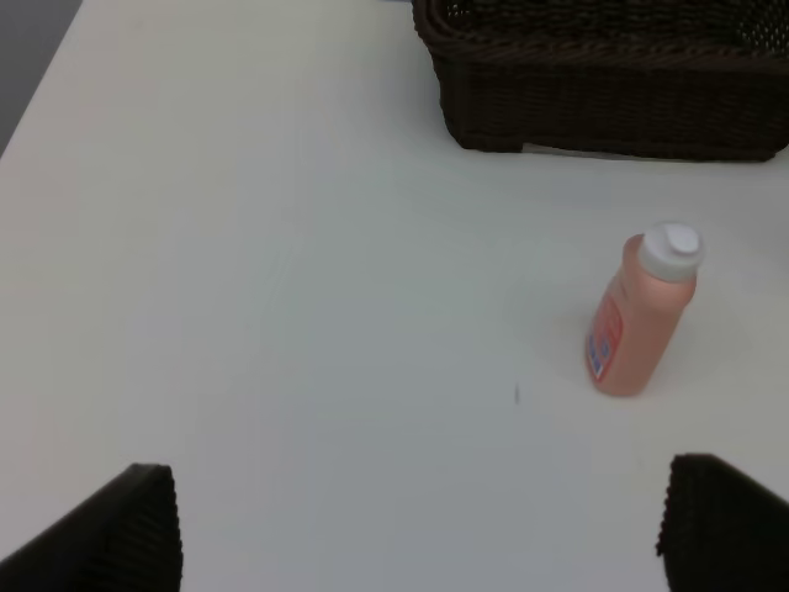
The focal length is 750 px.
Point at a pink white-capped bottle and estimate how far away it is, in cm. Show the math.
Pixel: (641, 313)
Edge pixels: (605, 291), (677, 323)
Apparent size = √((677 − 605)² + (323 − 291)²) = 79 px
True size ≈ 3.8 cm
Distance from the camera = focal length × true size / apparent size = 750 × 3.8 / 79 = 36.1 cm
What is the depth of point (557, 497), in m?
0.377
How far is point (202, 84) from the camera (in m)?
0.572
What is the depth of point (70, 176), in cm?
50.5
